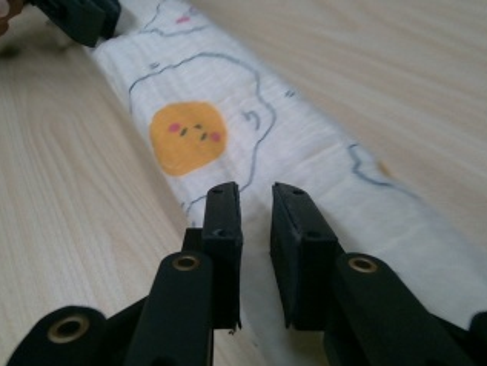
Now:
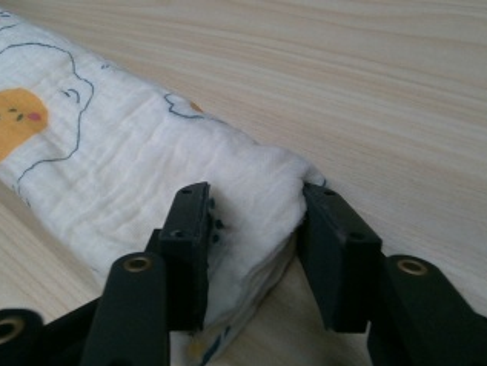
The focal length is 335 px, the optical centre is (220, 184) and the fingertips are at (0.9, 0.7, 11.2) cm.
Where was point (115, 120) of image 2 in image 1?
[292, 161]
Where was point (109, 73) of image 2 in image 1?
[294, 103]
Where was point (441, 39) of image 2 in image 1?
out of view
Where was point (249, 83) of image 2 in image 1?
[450, 150]
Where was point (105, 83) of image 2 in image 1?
[287, 114]
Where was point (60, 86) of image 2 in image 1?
[242, 107]
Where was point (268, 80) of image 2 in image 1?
[475, 152]
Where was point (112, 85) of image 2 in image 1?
[295, 118]
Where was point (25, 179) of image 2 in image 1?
[199, 200]
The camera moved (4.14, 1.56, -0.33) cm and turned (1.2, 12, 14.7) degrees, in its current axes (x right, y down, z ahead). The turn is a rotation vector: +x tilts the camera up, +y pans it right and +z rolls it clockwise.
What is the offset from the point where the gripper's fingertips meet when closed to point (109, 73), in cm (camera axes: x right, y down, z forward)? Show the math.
In image 1: (294, 103)
Lens distortion: small
With the camera's turn undone = (294, 103) rotated by (-1.2, -12, -14.7) degrees = (202, 105)
Shift in x = 202 - 109 = 93 px
Pixels from centre = 202 - 220 = -18 px
Depth = (focal length * move right - pixels from centre * move ahead) / shift = (335 * 4.14 - (-18) * (-0.33)) / 93 = (1386.9 - 5.94) / 93 = 1380.96 / 93 = 14.8 cm
Right of the camera = (x - centre x) * depth / focal length = (109 - 220) * 14.8 / 335 = -4.9 cm
Down from the camera = (y - centre y) * depth / focal length = (73 - 184) * 14.8 / 335 = -4.9 cm
From the fingertips = (right, down, depth) - fingertips = (-4.9, -4.9, 14.8) - (0.9, 0.7, 11.2) = (-5.8, -5.6, 3.6) cm
Between the fingers? no
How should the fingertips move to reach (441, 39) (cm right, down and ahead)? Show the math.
In image 1: out of view, so can't triangulate
Depth by eye ~ 14.2 cm
Right of the camera = (x - centre x) * depth / focal length = (441 - 220) * 14.2 / 335 = 9.4 cm
Down from the camera = (y - centre y) * depth / focal length = (39 - 184) * 14.2 / 335 = -6.1 cm
From the fingertips = (right, down, depth) - fingertips = (9.4, -6.1, 14.2) - (0.9, 0.7, 11.2) = (8.5, -6.8, 3.0) cm
Between the fingers? no
